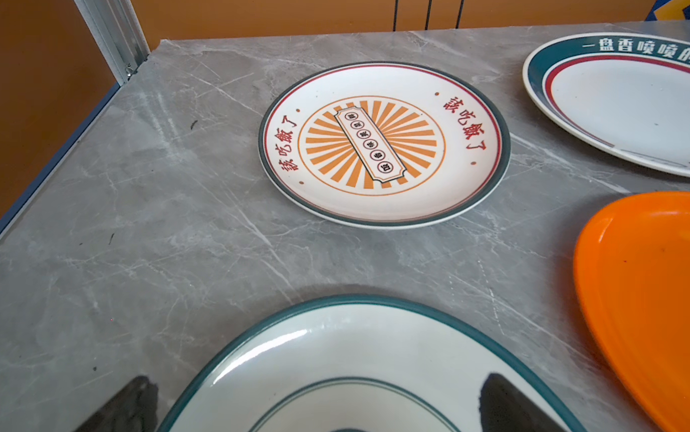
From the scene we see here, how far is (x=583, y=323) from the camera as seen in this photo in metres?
0.18

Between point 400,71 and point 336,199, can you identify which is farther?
point 400,71

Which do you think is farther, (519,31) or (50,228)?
(519,31)

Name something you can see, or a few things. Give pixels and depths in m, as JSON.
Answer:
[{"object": "grey-ringed white plate", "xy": [317, 349], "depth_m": 0.162}]

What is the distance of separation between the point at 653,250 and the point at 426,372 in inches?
5.95

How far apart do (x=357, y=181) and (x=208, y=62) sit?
243 millimetres

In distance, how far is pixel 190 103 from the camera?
312 mm

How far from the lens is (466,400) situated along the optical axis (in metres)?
0.15

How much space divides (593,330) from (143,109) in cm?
36.8

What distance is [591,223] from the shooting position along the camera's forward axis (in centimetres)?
20.0

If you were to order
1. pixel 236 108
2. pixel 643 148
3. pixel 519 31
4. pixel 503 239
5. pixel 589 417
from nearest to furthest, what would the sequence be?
pixel 589 417 → pixel 503 239 → pixel 643 148 → pixel 236 108 → pixel 519 31

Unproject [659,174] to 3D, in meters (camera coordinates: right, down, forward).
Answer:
(0.213, -0.027, 0.248)

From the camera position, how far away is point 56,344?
0.568 feet

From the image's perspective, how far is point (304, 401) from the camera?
153 millimetres

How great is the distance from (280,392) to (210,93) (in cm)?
27.2

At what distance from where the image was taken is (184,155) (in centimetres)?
26.6

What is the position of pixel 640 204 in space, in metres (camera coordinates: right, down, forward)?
(0.168, -0.007, 0.208)

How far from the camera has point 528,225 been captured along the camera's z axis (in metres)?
0.22
